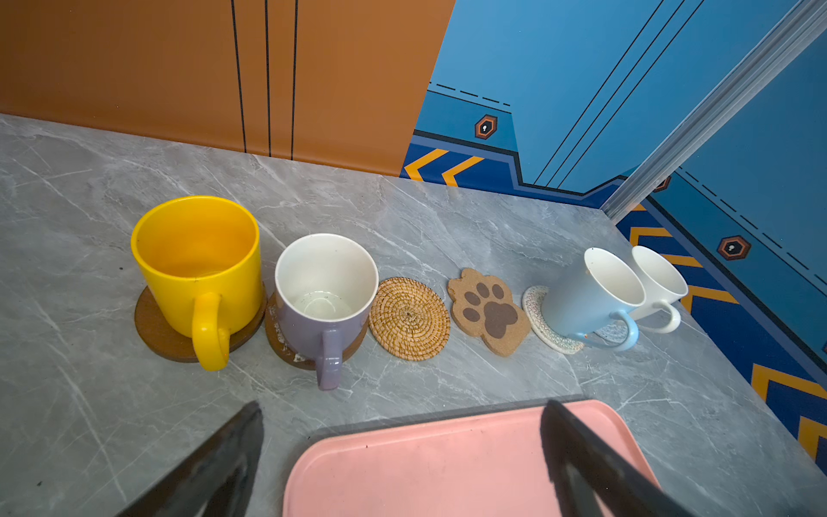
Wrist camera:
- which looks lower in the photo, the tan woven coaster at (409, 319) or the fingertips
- The fingertips.
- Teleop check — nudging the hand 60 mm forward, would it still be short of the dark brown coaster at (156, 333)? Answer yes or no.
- Yes.
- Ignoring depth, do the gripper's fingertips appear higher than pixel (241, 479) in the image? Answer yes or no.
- Yes.
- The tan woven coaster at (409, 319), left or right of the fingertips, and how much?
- 1.2 cm to the right.
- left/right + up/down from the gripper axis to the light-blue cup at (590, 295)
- 23.0 cm to the right, then 11.2 cm down.
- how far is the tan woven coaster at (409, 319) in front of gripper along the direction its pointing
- 22.3 cm.
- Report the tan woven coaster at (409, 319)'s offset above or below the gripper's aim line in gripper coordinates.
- 13.9 cm down.
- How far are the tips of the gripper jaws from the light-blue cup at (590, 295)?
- 34.2 cm.
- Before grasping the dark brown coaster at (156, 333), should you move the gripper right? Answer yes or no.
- No.
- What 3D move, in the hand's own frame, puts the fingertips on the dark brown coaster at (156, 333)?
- 21.7 cm to the left, then 8.8 cm down, then 14.3 cm forward.
